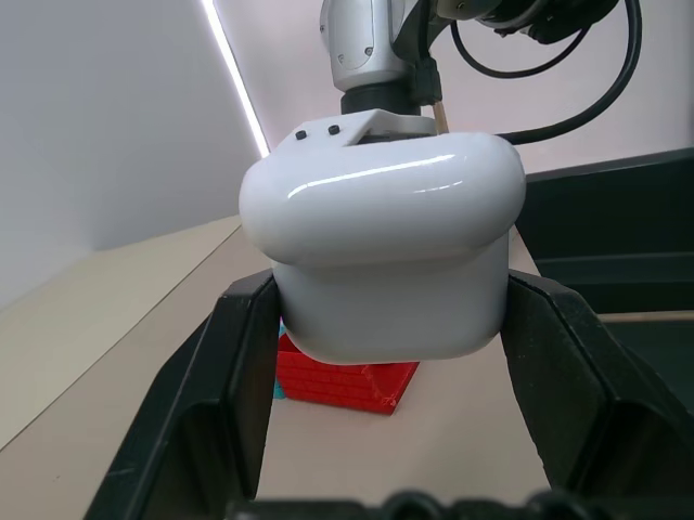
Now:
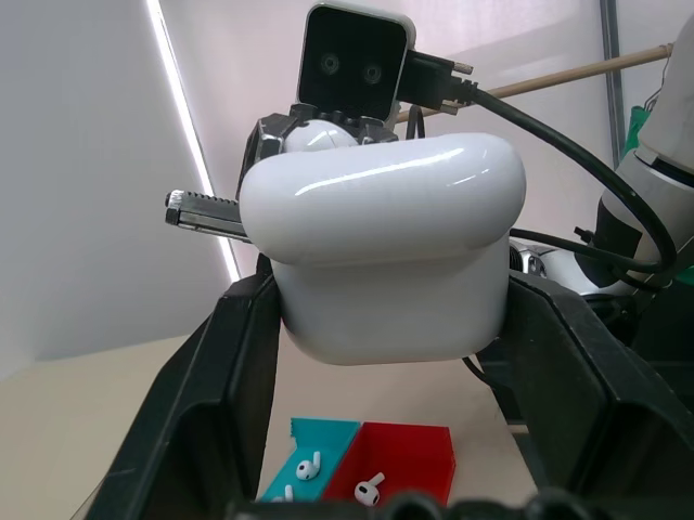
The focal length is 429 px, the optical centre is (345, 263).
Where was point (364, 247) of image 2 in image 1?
moved
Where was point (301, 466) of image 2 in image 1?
hidden
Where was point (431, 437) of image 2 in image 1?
hidden
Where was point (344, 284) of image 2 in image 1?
moved
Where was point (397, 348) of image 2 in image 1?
moved
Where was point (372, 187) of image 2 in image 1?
moved
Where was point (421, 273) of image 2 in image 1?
moved
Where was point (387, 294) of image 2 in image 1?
moved
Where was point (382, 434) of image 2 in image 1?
hidden
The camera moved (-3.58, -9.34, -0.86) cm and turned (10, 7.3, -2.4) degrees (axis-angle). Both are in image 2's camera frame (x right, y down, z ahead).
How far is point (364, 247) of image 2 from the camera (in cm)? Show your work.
In image 1: it moved, so can't triangulate
Estimated depth ≈ 7.6 cm
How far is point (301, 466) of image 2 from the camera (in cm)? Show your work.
In image 1: hidden, so can't triangulate
Estimated depth ≈ 33.9 cm
